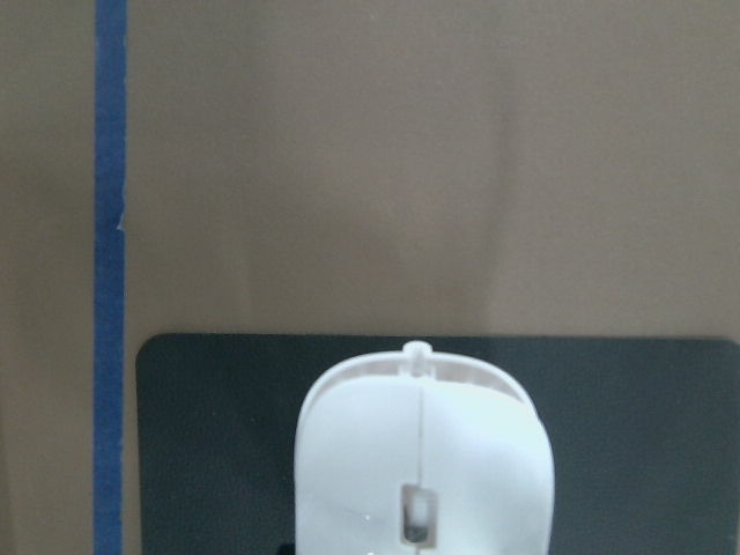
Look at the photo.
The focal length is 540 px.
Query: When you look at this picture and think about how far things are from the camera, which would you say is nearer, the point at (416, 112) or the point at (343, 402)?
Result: The point at (343, 402).
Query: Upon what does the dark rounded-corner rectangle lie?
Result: A brownish-tan surface
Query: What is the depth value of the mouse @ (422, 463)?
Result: Roughly 13.5 centimeters.
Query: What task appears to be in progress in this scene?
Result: Possibly picking up or placing a computer mouse
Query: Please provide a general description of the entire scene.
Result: A white object resembling a computer mouse, with a central seam and a small wheel slot, appears over a dark rectangular pad with rounded corners. The pad lies on a plain brownish-tan surface. A strip of blue tape runs along the left side of the view.
